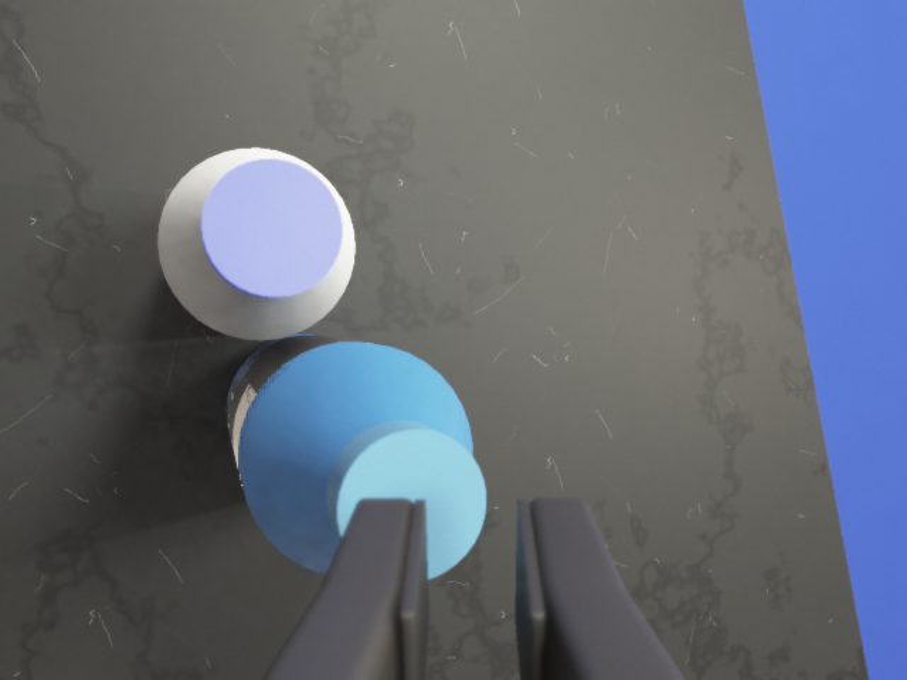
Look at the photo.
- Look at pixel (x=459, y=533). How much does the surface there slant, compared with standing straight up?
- 90 deg.
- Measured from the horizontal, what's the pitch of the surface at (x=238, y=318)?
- 65 deg.
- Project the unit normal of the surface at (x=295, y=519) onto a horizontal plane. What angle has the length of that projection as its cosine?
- 28 deg.
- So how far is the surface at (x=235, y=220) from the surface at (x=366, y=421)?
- 5.1 cm.
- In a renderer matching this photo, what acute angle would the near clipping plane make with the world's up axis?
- 72 deg.
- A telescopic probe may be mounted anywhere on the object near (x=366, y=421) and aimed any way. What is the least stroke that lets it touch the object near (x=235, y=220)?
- 0.5 cm.
